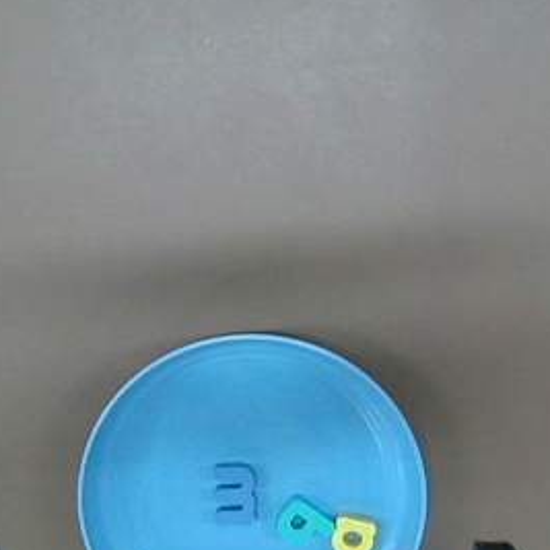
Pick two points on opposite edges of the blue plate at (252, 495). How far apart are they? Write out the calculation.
Real size ≈ 19.7 cm
Edge pixels: (79, 497), (425, 497)
Size in pixels = 425 - 79 = 346 px
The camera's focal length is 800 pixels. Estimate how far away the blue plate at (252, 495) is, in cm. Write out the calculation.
Distance = focal length × real size / size in pixels = 800 × 19.7 / 346 = 45.5 cm
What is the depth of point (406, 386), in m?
0.466
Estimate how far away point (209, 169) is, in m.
0.448
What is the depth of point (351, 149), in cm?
44.6
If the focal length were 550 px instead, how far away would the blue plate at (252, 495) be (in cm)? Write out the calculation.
Distance = focal length × real size / size in pixels = 550 × 19.7 / 346 = 31.3 cm
